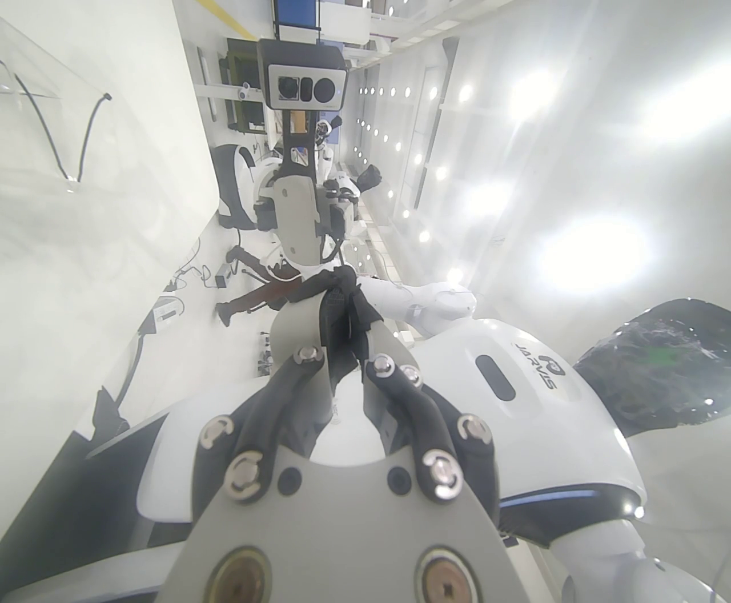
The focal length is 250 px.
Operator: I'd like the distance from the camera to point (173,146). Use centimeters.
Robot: 44.0 centimeters
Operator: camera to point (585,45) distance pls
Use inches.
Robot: 113.7 inches
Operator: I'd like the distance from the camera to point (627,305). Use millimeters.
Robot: 2811 millimeters
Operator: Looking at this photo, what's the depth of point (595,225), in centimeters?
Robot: 298.6 centimeters
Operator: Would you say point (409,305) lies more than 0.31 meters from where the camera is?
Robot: yes
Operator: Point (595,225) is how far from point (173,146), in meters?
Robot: 4.104 meters
